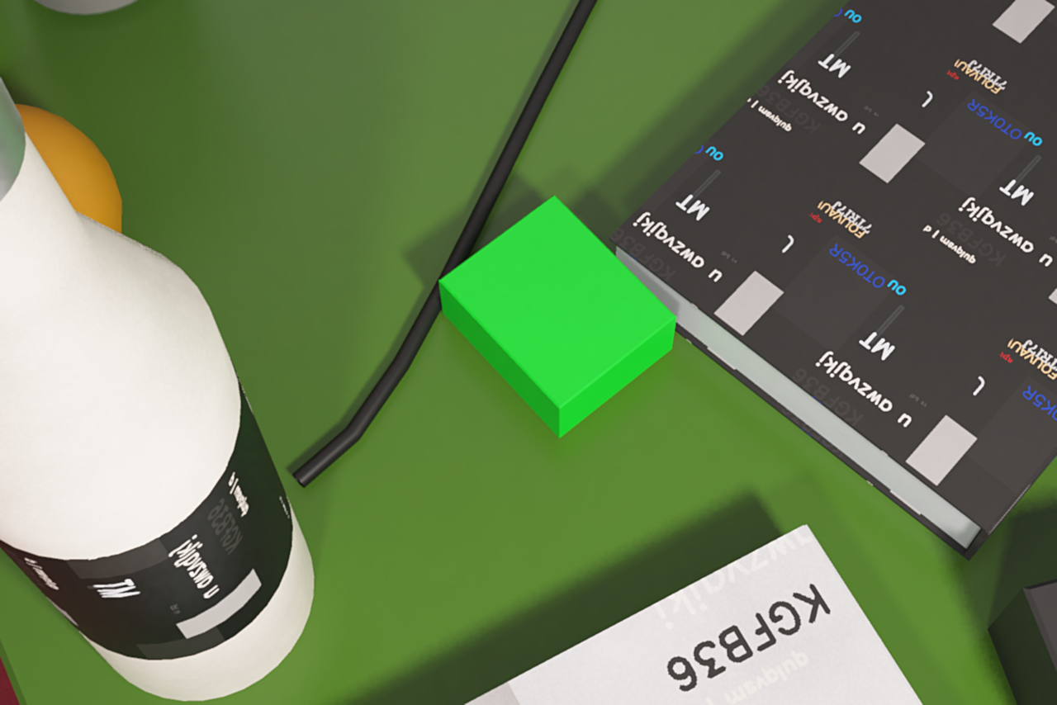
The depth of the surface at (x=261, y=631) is 40 centimetres.
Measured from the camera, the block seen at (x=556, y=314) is 45 centimetres away.
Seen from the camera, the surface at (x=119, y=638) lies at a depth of 37 centimetres.
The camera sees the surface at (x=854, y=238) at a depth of 45 centimetres.
